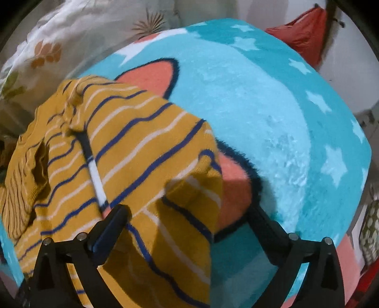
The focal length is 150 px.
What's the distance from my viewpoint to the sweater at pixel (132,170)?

11.1 cm.

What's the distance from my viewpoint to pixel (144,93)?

14.4 cm.

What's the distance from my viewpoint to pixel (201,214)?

9.3 cm.

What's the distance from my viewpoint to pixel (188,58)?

17.2 cm.

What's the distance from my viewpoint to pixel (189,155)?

11.5 cm.

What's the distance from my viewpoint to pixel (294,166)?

10.9 cm.

